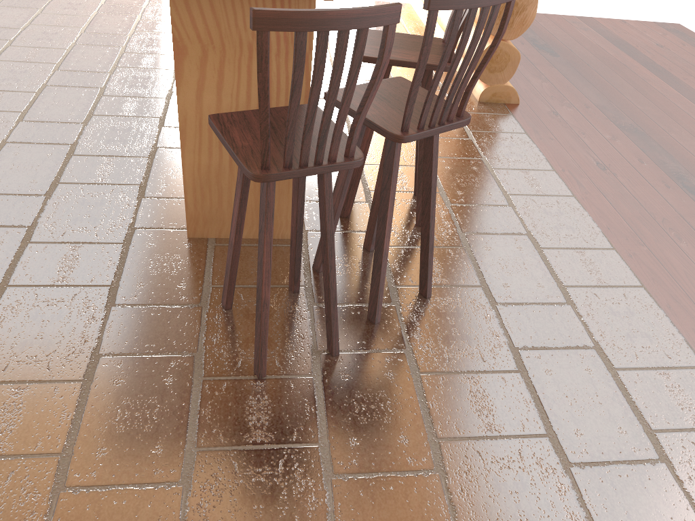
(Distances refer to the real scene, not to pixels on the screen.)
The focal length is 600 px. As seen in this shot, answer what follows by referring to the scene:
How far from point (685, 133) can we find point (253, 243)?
137 inches

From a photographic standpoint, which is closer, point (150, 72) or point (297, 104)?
point (297, 104)

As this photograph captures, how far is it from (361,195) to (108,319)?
1505 mm

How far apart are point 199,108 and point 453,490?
1.75 metres

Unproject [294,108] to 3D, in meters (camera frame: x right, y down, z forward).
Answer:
(-0.14, -0.41, 1.61)

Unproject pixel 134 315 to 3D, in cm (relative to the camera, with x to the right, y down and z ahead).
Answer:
(-85, 22, 241)

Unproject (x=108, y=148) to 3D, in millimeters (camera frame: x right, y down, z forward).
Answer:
(-1367, -643, 3448)

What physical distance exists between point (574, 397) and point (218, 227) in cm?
171

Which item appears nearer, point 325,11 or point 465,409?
point 325,11

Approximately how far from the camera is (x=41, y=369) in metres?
2.16

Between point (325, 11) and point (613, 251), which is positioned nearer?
point (325, 11)

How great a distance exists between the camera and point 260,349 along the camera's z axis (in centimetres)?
216

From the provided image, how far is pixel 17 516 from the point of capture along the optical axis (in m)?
1.73

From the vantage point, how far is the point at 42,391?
81.9 inches

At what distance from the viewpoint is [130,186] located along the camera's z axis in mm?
3158

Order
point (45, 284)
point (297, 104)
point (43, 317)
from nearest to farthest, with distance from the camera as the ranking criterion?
point (297, 104) < point (43, 317) < point (45, 284)

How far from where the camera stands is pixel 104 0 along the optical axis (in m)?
5.59

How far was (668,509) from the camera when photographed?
1.96 m

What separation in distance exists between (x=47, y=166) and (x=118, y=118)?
26.5 inches

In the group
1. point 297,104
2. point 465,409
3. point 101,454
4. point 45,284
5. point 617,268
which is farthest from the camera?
point 617,268

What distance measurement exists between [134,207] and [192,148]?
0.63m

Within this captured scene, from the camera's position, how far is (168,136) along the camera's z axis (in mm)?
3634

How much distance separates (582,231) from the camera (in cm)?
325
